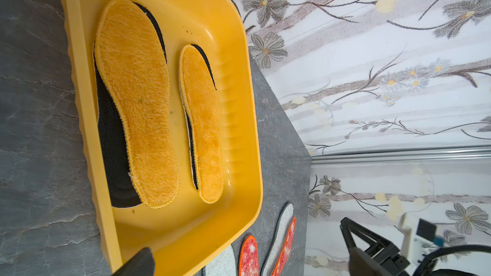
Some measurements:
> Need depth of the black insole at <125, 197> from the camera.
210 mm
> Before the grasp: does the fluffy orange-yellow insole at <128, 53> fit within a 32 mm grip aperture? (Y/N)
N
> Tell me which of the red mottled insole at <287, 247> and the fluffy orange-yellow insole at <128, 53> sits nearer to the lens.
the fluffy orange-yellow insole
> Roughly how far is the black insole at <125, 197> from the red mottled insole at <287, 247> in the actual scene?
498 mm
